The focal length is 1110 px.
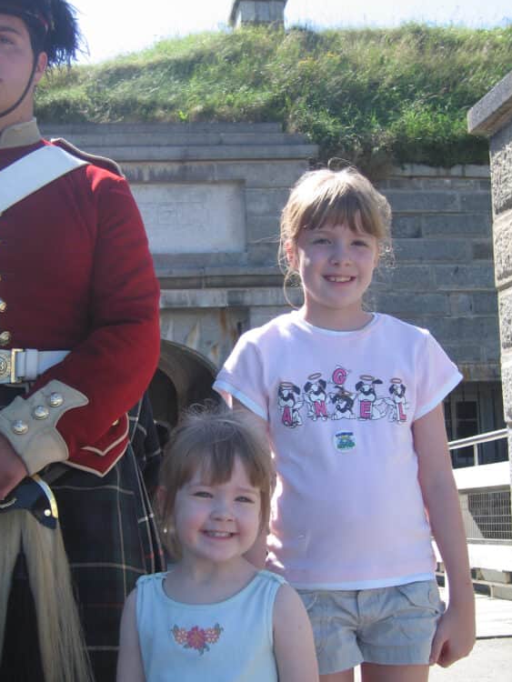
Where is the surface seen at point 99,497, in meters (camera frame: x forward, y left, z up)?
(2.03, 0.29, -0.29)

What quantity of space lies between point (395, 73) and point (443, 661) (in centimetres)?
1121

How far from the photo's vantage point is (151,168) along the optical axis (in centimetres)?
967

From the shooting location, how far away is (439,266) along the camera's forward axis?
432 inches

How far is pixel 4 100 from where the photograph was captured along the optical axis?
2152mm

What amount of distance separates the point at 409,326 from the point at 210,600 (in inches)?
32.9

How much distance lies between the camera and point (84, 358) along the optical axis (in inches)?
77.0

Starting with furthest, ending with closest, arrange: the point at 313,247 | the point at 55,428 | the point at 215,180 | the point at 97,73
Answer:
1. the point at 97,73
2. the point at 215,180
3. the point at 313,247
4. the point at 55,428

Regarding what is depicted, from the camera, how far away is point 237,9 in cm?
1443

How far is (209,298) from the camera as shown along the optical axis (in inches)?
371

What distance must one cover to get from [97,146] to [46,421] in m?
8.42

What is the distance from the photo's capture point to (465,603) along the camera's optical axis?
2.16 meters

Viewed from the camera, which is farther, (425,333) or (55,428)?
(425,333)

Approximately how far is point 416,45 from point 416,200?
3457 mm

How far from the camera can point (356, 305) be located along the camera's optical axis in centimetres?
236

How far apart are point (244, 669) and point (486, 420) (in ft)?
31.5

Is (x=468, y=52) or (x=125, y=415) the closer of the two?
(x=125, y=415)

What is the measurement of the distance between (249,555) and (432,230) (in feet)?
30.2

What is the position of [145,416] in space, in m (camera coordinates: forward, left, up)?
(2.33, 0.23, -0.16)

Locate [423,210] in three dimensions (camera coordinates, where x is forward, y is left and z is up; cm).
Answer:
(1105, -165, 129)

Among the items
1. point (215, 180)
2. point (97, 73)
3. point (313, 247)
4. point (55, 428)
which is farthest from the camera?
point (97, 73)

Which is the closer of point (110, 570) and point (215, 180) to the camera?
point (110, 570)

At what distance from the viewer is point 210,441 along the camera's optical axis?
191 cm
